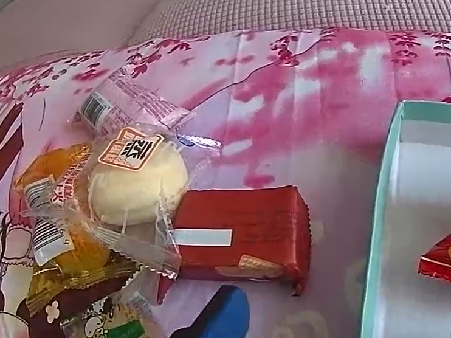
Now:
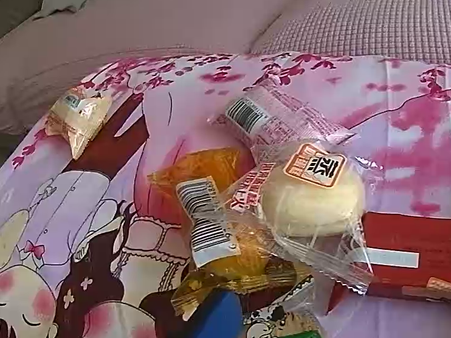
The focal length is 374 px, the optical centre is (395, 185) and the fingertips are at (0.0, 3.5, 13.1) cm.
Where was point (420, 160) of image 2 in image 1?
[258, 131]
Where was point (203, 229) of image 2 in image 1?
[40, 228]
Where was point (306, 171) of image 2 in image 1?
[120, 156]
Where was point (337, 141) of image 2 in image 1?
[172, 122]
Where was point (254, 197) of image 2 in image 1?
[70, 189]
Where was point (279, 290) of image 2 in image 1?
[118, 282]
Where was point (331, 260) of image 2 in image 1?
[142, 246]
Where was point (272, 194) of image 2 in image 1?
[87, 184]
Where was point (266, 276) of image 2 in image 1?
[104, 268]
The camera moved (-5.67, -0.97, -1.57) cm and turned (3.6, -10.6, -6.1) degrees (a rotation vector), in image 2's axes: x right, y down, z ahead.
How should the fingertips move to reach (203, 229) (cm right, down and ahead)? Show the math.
Match in image 1: (40, 228)
Lens distortion: too large to triangulate
Estimated depth ~ 16.5 cm
Right of the camera ~ -9.4 cm
Down from the camera ~ 2.1 cm
From the fingertips = (right, down, depth) - fingertips = (-9.4, 2.1, 16.5) - (0.0, 3.5, 13.1) = (-9.4, -1.4, 3.4) cm
Between the fingers? no
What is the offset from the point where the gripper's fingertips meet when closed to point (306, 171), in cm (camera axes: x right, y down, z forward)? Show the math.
Match in image 1: (120, 156)
Lens distortion: too large to triangulate
Estimated depth ~ 17.9 cm
Right of the camera = (x - centre x) * depth / focal length = (306 - 395) * 17.9 / 374 = -4.3 cm
Down from the camera = (y - centre y) * depth / focal length = (171 - 185) * 17.9 / 374 = -0.7 cm
From the fingertips = (right, down, depth) - fingertips = (-4.3, -0.7, 17.9) - (0.0, 3.5, 13.1) = (-4.3, -4.2, 4.8) cm
Between the fingers? no
